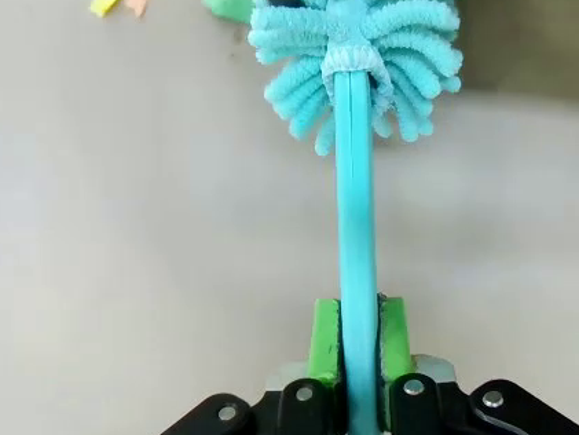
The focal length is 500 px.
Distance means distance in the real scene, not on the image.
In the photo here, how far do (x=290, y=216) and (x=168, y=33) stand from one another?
139 millimetres

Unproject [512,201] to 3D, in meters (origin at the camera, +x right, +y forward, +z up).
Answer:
(0.110, 0.231, 0.007)

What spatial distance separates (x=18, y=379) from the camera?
0.299 meters

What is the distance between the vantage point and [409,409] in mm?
95

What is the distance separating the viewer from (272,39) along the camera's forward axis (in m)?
0.134

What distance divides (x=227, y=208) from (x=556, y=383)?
0.643 ft

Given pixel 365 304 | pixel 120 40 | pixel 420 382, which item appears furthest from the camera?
pixel 120 40

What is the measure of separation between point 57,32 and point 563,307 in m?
0.363

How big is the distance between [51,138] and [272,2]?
9.20 inches

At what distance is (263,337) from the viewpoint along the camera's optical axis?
258 mm

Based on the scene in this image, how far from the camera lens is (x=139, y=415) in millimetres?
274

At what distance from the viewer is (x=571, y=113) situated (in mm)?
226

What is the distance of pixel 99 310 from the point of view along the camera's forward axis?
28.5 centimetres

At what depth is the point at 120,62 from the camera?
296mm

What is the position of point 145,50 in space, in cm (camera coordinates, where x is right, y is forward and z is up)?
(-9.2, 29.2, 10.3)

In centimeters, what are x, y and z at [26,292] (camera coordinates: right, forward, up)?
(-17.6, 30.1, -5.2)

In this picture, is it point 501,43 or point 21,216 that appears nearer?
point 501,43

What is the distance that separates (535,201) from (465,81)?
7.2cm

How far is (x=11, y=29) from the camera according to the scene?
329 millimetres

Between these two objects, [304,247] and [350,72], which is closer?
[350,72]

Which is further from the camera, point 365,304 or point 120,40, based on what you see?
point 120,40

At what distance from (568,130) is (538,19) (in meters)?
0.064

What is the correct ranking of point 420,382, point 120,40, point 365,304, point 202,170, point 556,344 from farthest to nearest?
point 120,40 → point 202,170 → point 556,344 → point 365,304 → point 420,382
